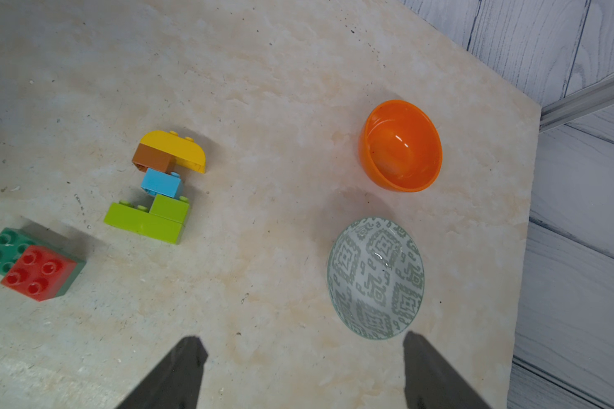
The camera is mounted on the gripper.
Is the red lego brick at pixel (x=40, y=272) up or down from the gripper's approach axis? Down
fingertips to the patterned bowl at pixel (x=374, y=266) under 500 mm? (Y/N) Y
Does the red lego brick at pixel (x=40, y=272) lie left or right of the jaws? Left
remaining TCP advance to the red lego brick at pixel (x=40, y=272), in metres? 0.108 m
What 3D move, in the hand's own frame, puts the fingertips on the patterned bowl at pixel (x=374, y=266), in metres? Right by 0.081 m / down by 0.145 m / forward by 0.195 m
